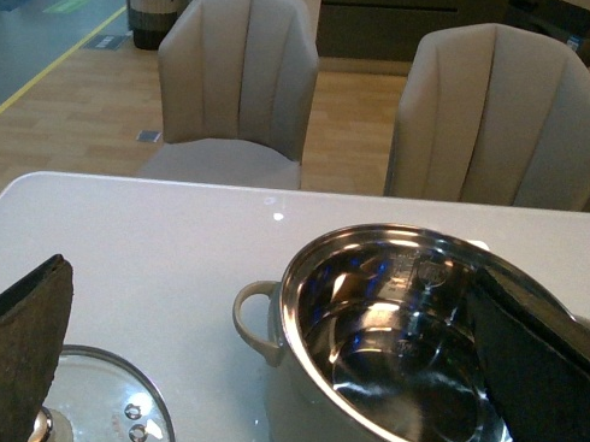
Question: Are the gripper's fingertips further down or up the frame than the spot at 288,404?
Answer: In the frame, the gripper's fingertips appear further up.

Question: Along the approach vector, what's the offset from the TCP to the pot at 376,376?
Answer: I'd say 218 mm.

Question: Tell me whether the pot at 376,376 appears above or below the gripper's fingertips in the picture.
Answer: The pot at 376,376 appears below the gripper's fingertips in the picture.

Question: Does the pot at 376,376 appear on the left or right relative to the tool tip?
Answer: I'd say right.

